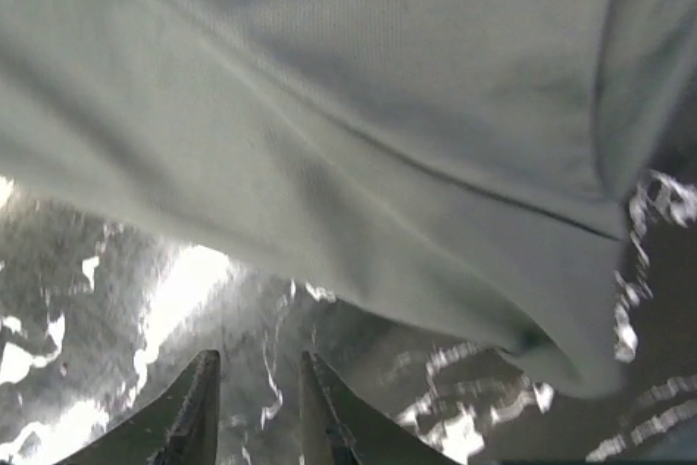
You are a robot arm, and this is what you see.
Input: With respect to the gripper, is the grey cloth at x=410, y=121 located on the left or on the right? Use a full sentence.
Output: Compared with the jaws, the grey cloth at x=410, y=121 is off to the right.
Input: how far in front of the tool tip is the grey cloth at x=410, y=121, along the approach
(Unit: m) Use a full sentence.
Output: The approach depth from the fingertips to the grey cloth at x=410, y=121 is about 0.073 m.
